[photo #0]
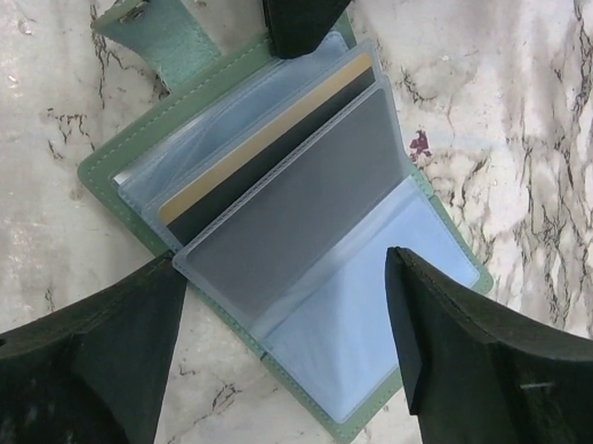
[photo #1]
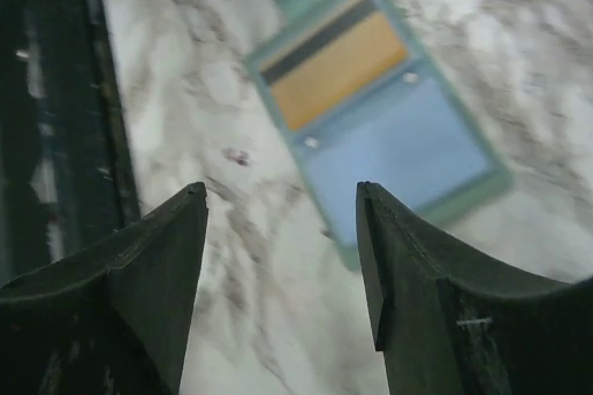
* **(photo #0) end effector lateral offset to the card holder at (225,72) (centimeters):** left: 2.1
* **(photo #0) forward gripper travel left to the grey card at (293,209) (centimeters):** 2.1
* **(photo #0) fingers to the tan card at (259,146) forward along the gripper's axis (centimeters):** 2.3
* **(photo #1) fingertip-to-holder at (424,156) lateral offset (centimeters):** right: 7.7
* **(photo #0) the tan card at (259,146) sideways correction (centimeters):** left: 0.9
